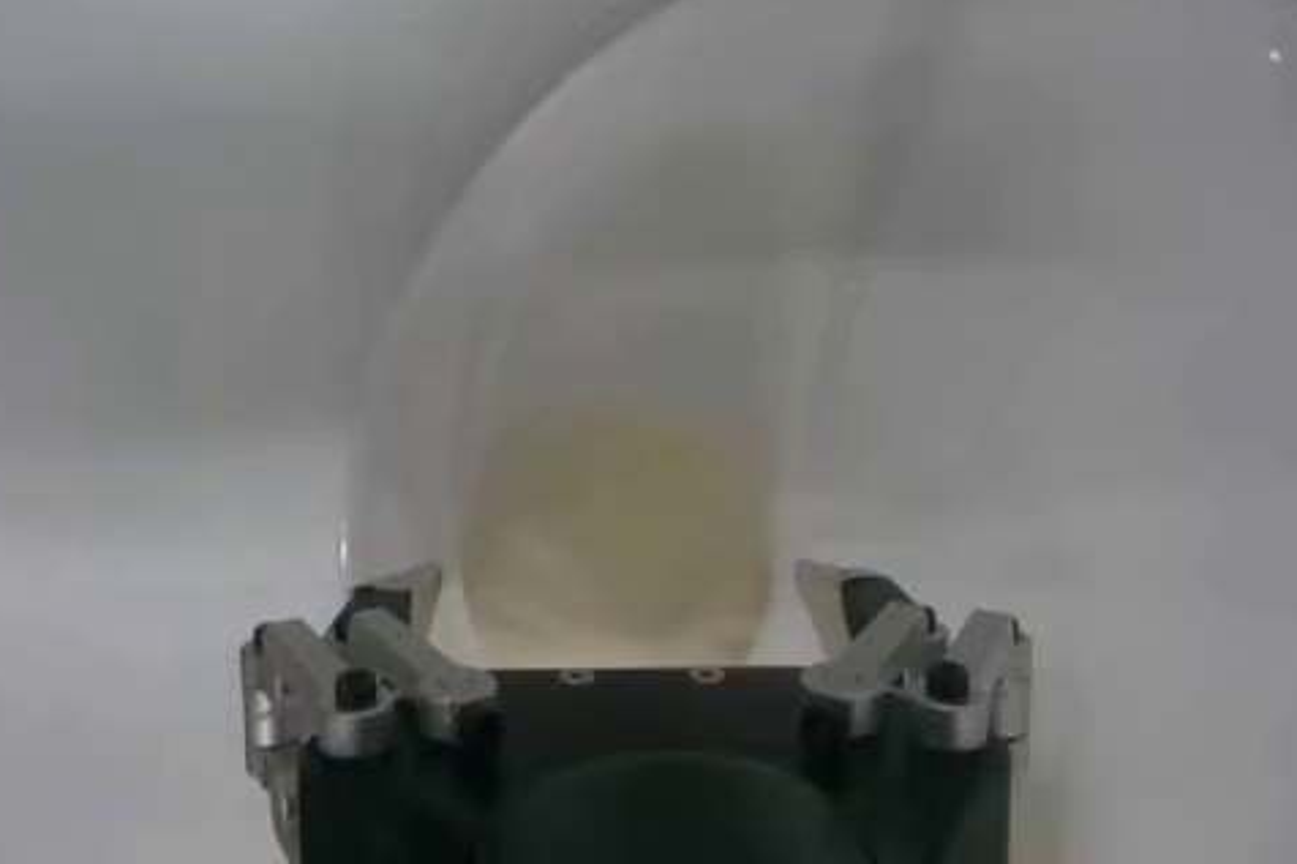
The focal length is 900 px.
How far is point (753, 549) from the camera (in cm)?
23.8
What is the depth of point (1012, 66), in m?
0.22
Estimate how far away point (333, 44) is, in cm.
22.9
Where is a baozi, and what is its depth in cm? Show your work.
Pixel: (614, 502)
Edge pixels: (461, 542), (769, 535)
Apparent span = √((769 − 461)² + (542 − 535)²) = 308 px
Physical span ≈ 8.1 cm
Distance = focal length × physical span ÷ apparent span = 900 × 8.1 ÷ 308 = 23.7 cm
